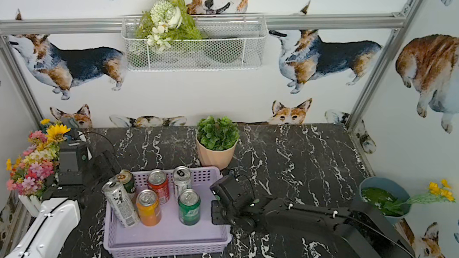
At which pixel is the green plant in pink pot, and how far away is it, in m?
(217, 138), 1.019 m
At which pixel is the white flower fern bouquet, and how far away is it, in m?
(168, 20), 0.789 m
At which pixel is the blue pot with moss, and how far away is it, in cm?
(401, 197), 91.5 cm
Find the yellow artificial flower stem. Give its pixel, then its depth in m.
(437, 191), 0.825 m
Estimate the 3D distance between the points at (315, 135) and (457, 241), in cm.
53.9
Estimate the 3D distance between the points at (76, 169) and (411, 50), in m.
1.004
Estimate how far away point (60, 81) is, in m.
1.112
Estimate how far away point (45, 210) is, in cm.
57.9
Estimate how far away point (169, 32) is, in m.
0.826
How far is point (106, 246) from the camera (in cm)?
85.4
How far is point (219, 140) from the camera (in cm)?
101.9
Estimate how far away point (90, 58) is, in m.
1.044
